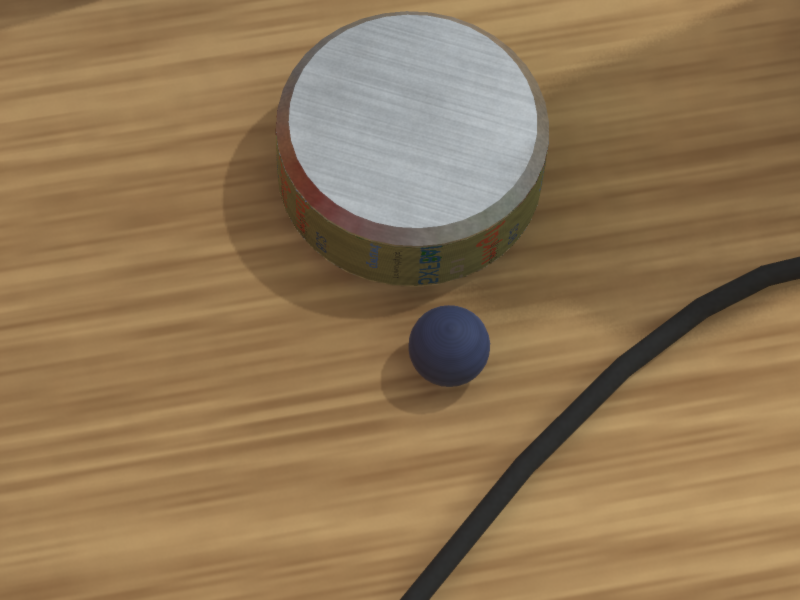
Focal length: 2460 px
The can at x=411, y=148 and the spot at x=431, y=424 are 8.5 cm apart.
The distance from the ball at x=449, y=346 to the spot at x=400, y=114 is 7.6 cm.
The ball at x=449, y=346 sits 73.7 cm from the camera.
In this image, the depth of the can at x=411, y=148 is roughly 75.4 cm.
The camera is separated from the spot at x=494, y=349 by 76.3 cm.
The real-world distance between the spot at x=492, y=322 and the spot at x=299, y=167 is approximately 7.8 cm.
